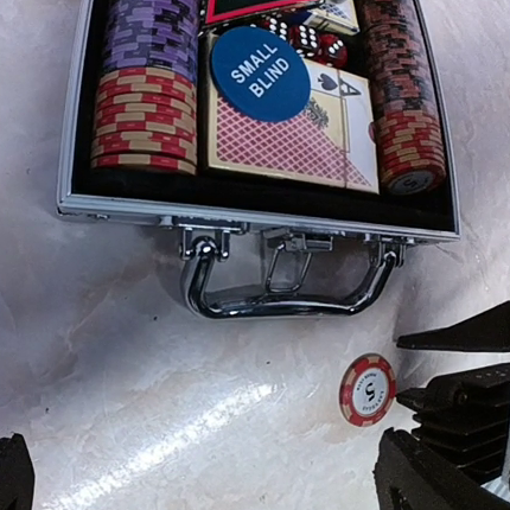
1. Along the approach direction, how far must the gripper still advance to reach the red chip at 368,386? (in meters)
0.093 m
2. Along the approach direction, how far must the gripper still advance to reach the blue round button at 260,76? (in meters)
0.123 m
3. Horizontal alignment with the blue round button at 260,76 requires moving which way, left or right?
right
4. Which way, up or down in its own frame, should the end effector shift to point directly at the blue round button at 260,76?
up
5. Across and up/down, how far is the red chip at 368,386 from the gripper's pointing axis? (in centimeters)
right: 9.3 cm, down: 6.8 cm
